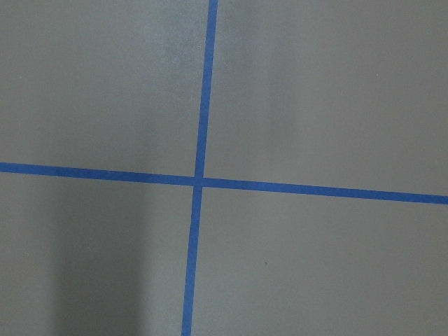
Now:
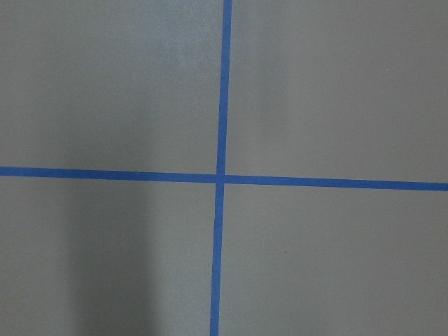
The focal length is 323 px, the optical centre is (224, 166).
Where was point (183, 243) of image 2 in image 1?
[156, 249]
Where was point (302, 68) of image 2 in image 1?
[289, 70]
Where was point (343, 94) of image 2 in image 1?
[331, 98]
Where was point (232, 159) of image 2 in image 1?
[212, 161]
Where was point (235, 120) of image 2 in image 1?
[217, 120]
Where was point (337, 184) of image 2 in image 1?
[322, 192]
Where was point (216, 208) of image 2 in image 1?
[193, 212]
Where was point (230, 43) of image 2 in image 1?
[215, 41]
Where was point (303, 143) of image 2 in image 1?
[287, 148]
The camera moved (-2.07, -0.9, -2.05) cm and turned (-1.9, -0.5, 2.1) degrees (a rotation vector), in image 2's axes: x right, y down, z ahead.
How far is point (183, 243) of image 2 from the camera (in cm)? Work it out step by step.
Match in image 1: (156, 249)
Lens distortion: small
Corrected for the turn = (156, 249) rotated by (1.9, 0.5, -2.1) degrees = (162, 240)
Parallax in x = 162 - 183 = -21 px
Pixels from centre = 162 - 224 = -62 px
Depth = (focal length * move right - pixels from centre * move ahead) / parallax = (323 * (-2.07) - (-62) * (-2.05)) / (-21) = (-668.61 - 127.1) / (-21) = -795.71 / (-21) = 37.9 cm
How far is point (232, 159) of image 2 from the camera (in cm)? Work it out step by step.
Match in image 1: (212, 161)
Lens distortion: small
Corrected for the turn = (212, 161) rotated by (1.9, 0.5, -2.1) degrees = (214, 151)
Parallax in x = 214 - 232 = -18 px
Pixels from centre = 214 - 224 = -10 px
Depth = (focal length * move right - pixels from centre * move ahead) / parallax = (323 * (-2.07) - (-10) * (-2.05)) / (-18) = (-668.61 - 20.5) / (-18) = -689.11 / (-18) = 38.3 cm
